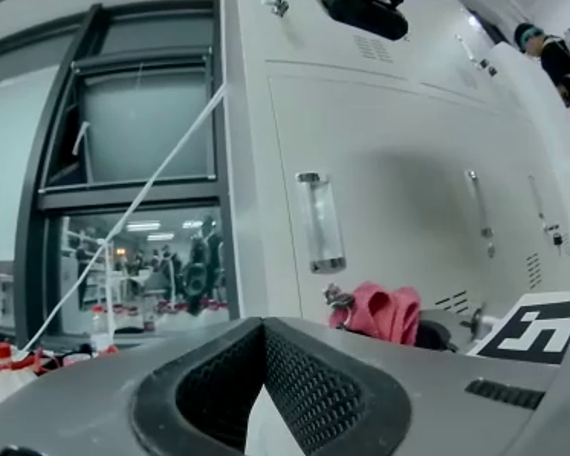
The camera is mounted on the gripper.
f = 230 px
Point (295, 369) and the cloth seen at (381, 312): which is further from the camera?
Answer:
The cloth seen at (381, 312)
How far into the scene is point (257, 202), counting from the camera (centimetres)?
Answer:
22.8 centimeters
Which would the camera see as farther away: point (387, 49) or point (162, 89)?
Answer:
Point (162, 89)
Is the lockers seen at (404, 199) nearer the camera than point (294, 326), or is it the reverse?
Answer:
Point (294, 326)
Point (45, 198) closer than point (329, 207)?
Answer:
Nope
what is distance between the cloth seen at (381, 312) and the lockers seen at (404, 199)
Measure in centimetres.
Answer:
15.7 centimeters
